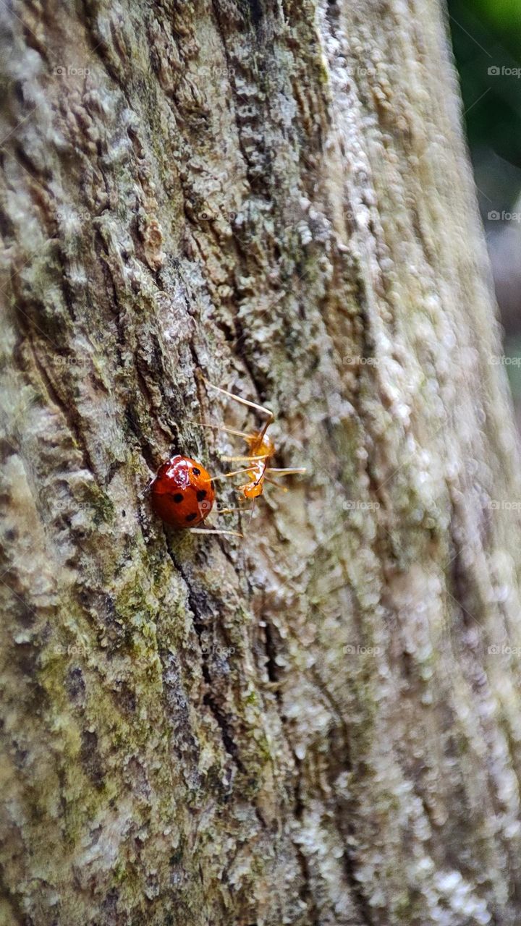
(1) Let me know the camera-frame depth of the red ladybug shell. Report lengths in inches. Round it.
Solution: 2 inches
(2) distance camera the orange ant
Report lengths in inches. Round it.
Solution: 3 inches
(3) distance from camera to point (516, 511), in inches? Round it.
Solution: 3 inches
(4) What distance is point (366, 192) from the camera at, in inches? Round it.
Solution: 3 inches
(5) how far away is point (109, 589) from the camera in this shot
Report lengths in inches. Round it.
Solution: 2 inches
